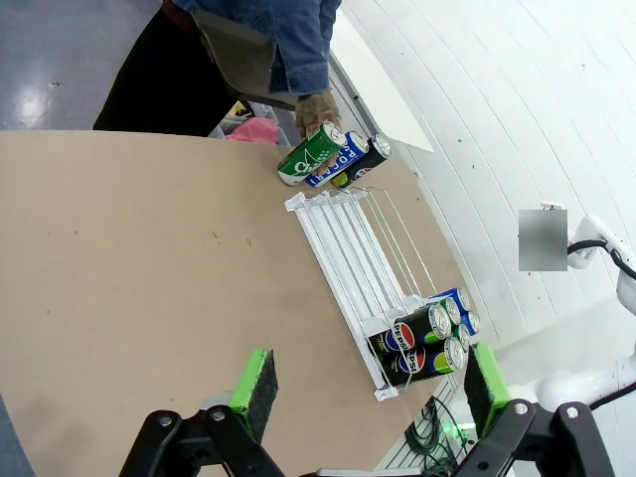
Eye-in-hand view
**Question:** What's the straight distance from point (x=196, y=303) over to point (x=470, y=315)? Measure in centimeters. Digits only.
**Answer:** 50.2

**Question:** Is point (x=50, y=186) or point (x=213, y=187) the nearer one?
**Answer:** point (x=50, y=186)

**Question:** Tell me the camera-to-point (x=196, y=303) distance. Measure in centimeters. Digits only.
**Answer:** 41.2

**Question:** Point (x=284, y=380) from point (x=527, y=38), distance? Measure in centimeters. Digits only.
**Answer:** 202.7

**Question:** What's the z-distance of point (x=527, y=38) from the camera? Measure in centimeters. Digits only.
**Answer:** 148.8

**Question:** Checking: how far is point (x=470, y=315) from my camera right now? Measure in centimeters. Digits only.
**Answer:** 64.3

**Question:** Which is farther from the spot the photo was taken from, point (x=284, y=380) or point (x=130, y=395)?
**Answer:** point (x=284, y=380)

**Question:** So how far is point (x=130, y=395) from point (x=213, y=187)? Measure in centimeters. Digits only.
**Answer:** 31.2

